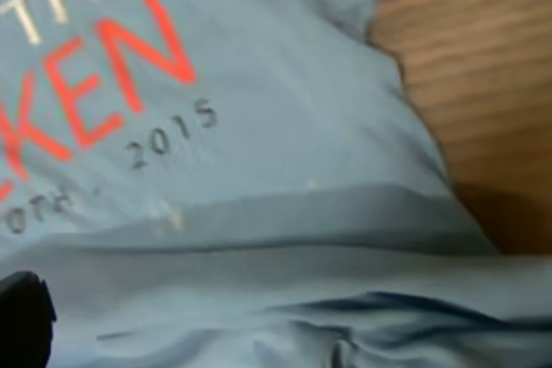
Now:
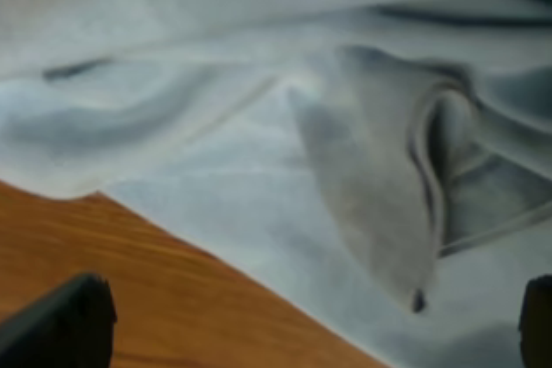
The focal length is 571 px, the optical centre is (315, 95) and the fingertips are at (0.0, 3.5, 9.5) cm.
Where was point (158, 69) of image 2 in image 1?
[172, 332]
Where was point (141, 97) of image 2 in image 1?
[154, 349]
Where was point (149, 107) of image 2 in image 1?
[163, 353]
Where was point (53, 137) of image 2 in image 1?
out of view
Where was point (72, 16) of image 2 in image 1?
[146, 304]
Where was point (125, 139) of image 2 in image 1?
out of view
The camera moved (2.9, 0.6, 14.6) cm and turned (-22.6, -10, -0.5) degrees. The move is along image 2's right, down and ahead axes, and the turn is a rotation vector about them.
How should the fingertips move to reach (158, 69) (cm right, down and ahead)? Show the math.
Match in image 1: (172, 332)
Lens distortion: small
Without the rotation = (172, 332) rotated by (22.6, 10, 0.5) degrees = (281, 90)
Disparity in x = 281 - 158 = 123 px
Pixels from centre = 281 - 315 = -34 px
Depth = (focal length * move right - pixels from centre * move ahead) / disparity = (571 * 2.9 - (-34) * 14.6) / 123 = (1655.9 - (-496.4)) / 123 = 2152.3 / 123 = 17.5 cm
Right of the camera = (x - centre x) * depth / focal length = (158 - 315) * 17.5 / 571 = -4.8 cm
Down from the camera = (y - centre y) * depth / focal length = (69 - 95) * 17.5 / 571 = -0.8 cm
Offset = (right, down, depth) - fingertips = (-4.8, -0.8, 17.5) - (0.0, 3.5, 9.5) = (-4.8, -4.3, 8.0) cm
Would the fingertips close on that exact spot? no
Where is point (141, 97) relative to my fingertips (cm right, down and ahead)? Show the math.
Match in image 1: (154, 349)
Lens distortion: small
Without the rotation = (154, 349) rotated by (22.6, 10, 0.5) degrees = (267, 104)
Disparity in x = 267 - 141 = 126 px
Pixels from centre = 267 - 315 = -48 px
Depth = (focal length * move right - pixels from centre * move ahead) / disparity = (571 * 2.9 - (-48) * 14.6) / 126 = (1655.9 - (-700.8)) / 126 = 2356.7 / 126 = 18.7 cm
Right of the camera = (x - centre x) * depth / focal length = (141 - 315) * 18.7 / 571 = -5.7 cm
Down from the camera = (y - centre y) * depth / focal length = (97 - 95) * 18.7 / 571 = 0.1 cm
Offset = (right, down, depth) - fingertips = (-5.7, 0.1, 18.7) - (0.0, 3.5, 9.5) = (-5.7, -3.4, 9.2) cm
Would the fingertips close on that exact spot? no
